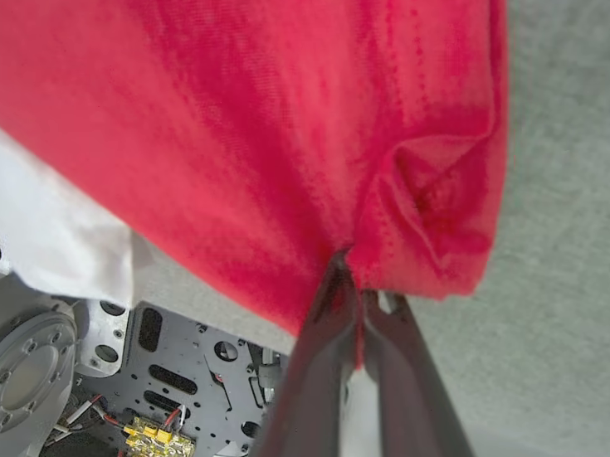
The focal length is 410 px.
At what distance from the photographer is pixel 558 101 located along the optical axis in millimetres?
83

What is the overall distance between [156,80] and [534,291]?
0.359 feet

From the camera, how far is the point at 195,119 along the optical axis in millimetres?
100

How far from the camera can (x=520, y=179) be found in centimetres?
9.3

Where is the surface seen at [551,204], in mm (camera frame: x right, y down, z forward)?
(60, -6, 93)

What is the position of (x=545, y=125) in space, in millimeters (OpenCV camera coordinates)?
(54, -24, 86)

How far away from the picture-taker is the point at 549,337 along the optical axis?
0.107 metres

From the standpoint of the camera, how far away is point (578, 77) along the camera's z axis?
0.263ft

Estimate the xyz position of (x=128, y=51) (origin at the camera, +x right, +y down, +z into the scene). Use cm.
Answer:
(-4.0, -4.0, 9.7)

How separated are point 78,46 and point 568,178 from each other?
0.119 metres

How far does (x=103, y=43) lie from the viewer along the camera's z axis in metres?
0.097

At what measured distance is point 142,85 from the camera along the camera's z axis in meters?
0.100

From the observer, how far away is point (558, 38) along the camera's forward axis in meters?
0.078

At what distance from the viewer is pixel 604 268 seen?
0.312ft

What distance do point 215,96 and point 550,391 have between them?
4.93 inches
